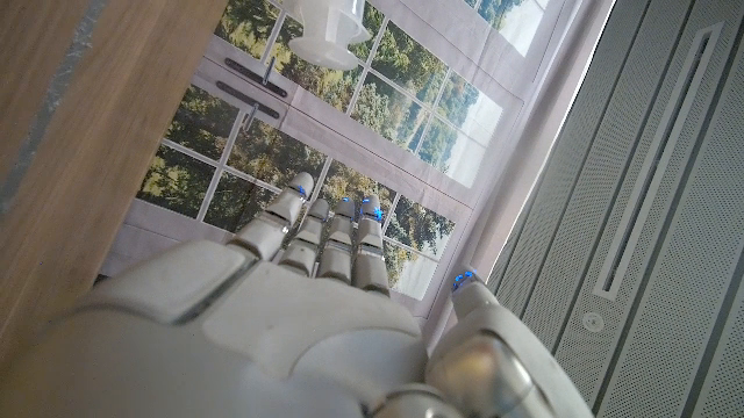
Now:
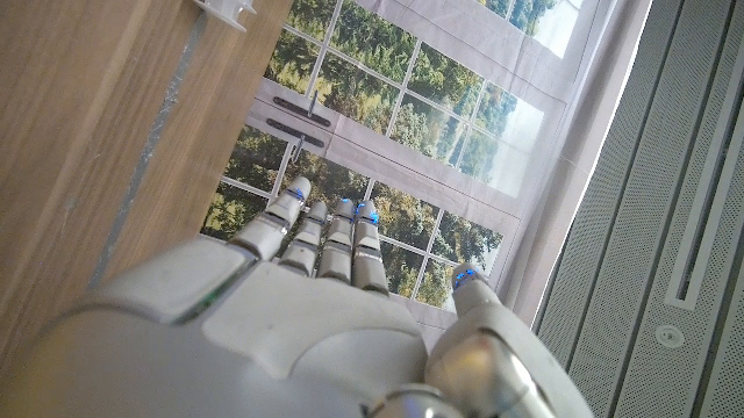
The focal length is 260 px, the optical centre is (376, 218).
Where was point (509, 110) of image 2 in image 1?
[471, 102]
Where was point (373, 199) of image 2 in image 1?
[330, 177]
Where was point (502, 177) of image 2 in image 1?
[459, 167]
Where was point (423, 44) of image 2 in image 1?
[390, 23]
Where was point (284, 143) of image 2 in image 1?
[235, 110]
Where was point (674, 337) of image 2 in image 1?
[597, 323]
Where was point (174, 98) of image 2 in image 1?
[87, 41]
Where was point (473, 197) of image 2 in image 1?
[430, 185]
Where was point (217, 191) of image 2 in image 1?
[157, 154]
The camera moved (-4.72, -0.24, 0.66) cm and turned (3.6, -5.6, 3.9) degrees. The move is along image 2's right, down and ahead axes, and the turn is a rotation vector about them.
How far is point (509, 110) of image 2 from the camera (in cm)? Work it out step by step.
Match in image 1: (471, 102)
Lens distortion: small, but non-square pixels can throw off triangulation
Depth ≈ 69.2 cm
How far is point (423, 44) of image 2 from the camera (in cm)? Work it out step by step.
Match in image 1: (390, 23)
Lens distortion: small, but non-square pixels can throw off triangulation
Depth ≈ 62.7 cm
